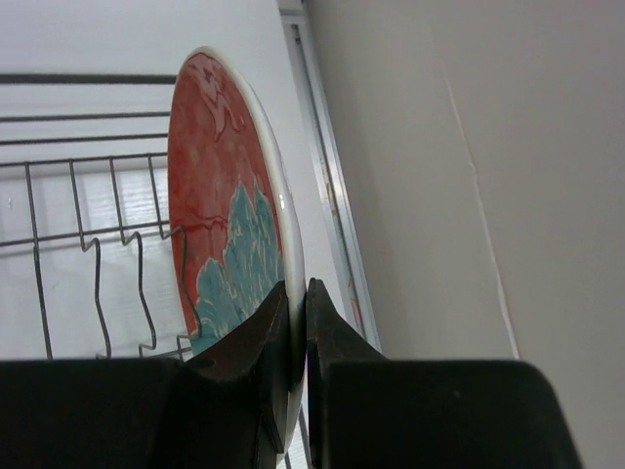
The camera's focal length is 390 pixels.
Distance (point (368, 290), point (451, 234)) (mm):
132
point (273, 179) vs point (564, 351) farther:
point (564, 351)
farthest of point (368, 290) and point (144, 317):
point (368, 290)
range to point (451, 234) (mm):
328
